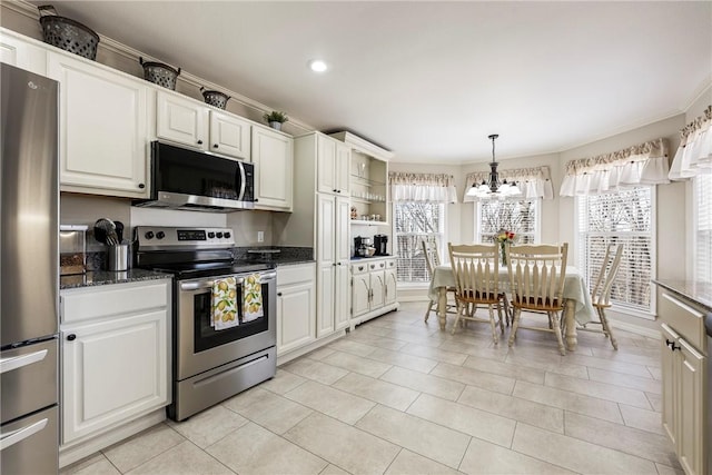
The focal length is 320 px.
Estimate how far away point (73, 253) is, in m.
1.992
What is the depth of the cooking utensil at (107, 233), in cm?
210.5
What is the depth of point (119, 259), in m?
2.100
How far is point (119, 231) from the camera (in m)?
2.184
